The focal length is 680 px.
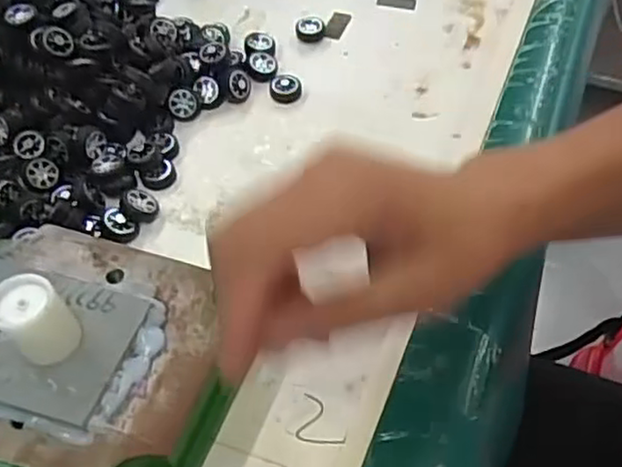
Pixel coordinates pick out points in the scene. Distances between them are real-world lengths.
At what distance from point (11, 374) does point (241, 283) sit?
131mm

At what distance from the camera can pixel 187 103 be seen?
42.7 cm

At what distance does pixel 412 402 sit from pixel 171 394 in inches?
4.26

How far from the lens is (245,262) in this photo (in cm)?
21.9

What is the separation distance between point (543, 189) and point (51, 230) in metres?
0.23

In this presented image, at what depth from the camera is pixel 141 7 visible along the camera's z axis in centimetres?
47.3

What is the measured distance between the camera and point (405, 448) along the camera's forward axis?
0.30 metres

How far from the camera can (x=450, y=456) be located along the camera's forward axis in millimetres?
297

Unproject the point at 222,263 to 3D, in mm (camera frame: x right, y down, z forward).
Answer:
(-27, 10, 222)

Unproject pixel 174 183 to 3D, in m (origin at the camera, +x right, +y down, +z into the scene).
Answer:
(-0.075, -0.027, 0.398)

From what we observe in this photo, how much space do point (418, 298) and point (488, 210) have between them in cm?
4.9

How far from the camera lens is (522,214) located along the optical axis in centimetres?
26.8

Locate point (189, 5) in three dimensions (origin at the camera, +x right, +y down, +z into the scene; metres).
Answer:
(-0.082, -0.158, 0.497)

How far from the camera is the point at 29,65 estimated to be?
0.42m

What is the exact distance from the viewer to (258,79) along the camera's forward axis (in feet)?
1.46

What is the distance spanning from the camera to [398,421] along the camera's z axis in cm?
30.4

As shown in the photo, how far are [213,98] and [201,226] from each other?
94 millimetres
